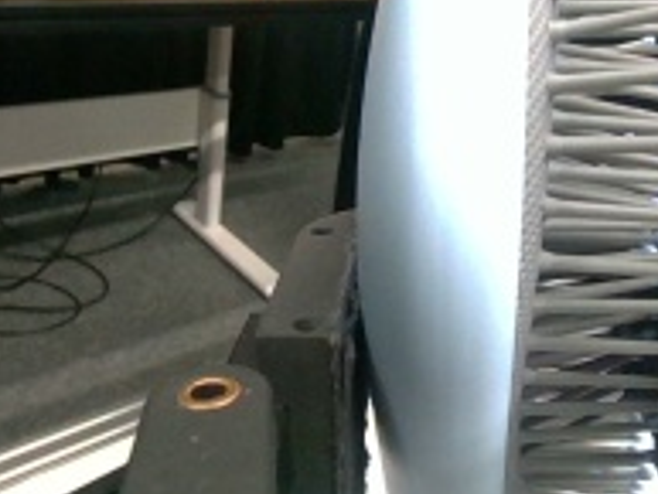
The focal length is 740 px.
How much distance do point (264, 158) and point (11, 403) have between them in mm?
1189

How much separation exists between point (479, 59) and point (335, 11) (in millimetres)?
1233

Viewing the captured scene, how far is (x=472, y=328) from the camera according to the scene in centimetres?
7.2

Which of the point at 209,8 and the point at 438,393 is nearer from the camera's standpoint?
the point at 438,393

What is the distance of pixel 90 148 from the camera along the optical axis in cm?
171.9

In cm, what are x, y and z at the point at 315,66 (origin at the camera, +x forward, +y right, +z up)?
(235.7, -3.6, 57.3)

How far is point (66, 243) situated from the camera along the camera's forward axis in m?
1.867

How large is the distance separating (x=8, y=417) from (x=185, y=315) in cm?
41.6

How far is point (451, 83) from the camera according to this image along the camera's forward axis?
70mm

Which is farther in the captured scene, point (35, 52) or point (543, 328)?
point (35, 52)

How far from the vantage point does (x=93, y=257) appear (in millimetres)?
1836

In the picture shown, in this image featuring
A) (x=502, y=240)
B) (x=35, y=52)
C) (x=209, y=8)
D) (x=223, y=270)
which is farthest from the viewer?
(x=223, y=270)

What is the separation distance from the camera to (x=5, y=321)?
5.284 feet

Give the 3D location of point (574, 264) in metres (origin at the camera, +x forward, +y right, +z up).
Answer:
(0.088, 0.030, -0.002)

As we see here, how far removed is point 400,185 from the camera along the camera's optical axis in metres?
0.072

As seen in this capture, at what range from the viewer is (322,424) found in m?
0.081

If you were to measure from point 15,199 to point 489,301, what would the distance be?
6.888 ft

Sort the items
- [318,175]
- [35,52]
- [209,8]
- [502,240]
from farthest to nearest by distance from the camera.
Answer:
[318,175] → [35,52] → [209,8] → [502,240]

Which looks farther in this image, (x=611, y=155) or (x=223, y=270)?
(x=223, y=270)

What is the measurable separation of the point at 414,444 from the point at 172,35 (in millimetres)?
1771

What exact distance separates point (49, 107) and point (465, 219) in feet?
5.494

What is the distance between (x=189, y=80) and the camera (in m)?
1.809

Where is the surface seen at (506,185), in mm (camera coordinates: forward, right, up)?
(70, 17, 6)
